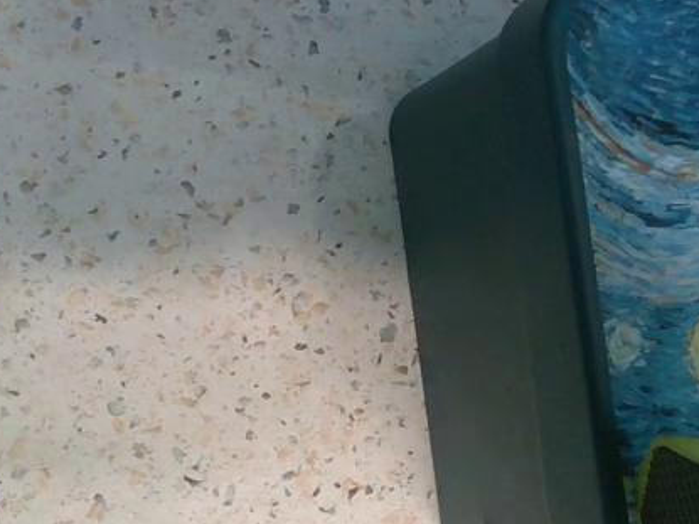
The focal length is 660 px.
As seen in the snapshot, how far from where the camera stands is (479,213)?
0.399 ft

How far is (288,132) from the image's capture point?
0.159 metres

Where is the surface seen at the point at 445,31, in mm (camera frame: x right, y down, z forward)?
(25, -60, 170)

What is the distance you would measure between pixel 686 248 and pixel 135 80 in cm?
11.8

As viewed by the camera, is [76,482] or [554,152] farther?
[76,482]

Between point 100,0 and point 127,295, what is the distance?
69mm

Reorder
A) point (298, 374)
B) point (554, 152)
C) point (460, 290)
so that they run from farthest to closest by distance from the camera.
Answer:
point (298, 374) → point (460, 290) → point (554, 152)

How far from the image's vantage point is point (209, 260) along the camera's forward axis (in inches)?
6.05

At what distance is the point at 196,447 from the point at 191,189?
0.060 meters

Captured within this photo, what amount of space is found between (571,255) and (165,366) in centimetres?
9.6

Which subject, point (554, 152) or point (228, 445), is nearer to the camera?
point (554, 152)

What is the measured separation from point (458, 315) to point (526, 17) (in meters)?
0.062

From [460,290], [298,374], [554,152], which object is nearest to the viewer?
[554,152]

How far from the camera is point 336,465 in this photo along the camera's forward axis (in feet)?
0.534

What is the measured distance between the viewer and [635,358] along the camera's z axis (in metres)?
0.098

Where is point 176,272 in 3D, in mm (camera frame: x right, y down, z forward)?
(-41, 2, 152)

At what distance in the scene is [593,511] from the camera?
99mm

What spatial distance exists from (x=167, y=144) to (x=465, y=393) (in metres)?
0.087

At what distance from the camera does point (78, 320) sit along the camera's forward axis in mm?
146

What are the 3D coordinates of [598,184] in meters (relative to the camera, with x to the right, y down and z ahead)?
(0.035, -0.011, 0.096)

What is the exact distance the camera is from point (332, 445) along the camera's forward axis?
16.3 cm

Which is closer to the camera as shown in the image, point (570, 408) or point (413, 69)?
point (570, 408)

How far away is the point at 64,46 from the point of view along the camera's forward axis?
144 millimetres
